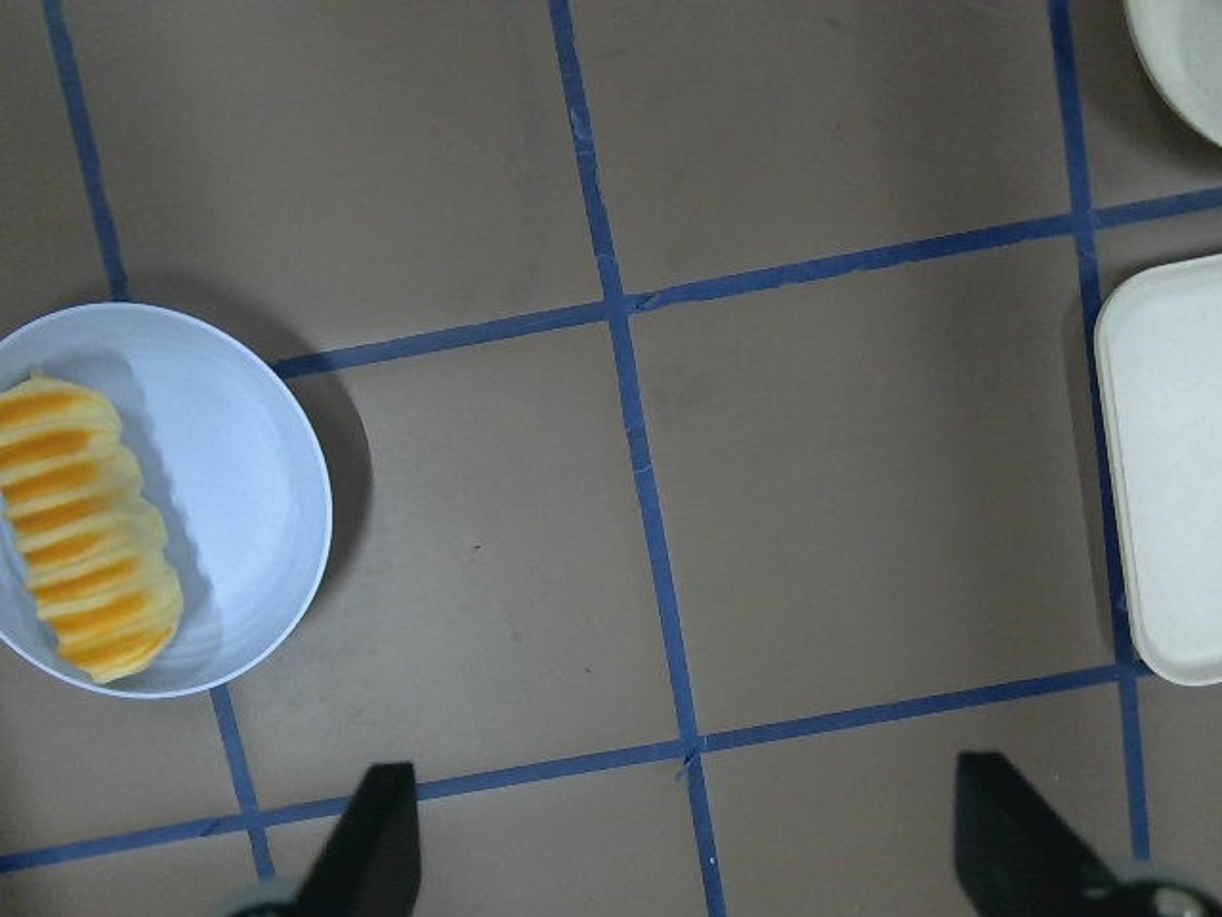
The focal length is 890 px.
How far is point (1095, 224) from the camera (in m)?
0.444
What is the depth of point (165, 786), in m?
0.489
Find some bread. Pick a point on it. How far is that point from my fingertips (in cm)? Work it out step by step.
Where the fingertips would meet: at (680, 778), depth ≈ 16.0 cm
Bread: at (79, 526), depth ≈ 42.3 cm
Forward = object depth - fingertip depth = 42.3 - 16.0 = 26.3 cm
Right of the fingertips ≈ -26.8 cm
Down from the fingertips ≈ -2.5 cm
Distance = √(forward² + right² + down²) = √(26.3² + (-26.8)² + (-2.5)²) = 37.6 cm
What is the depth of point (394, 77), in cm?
43.5
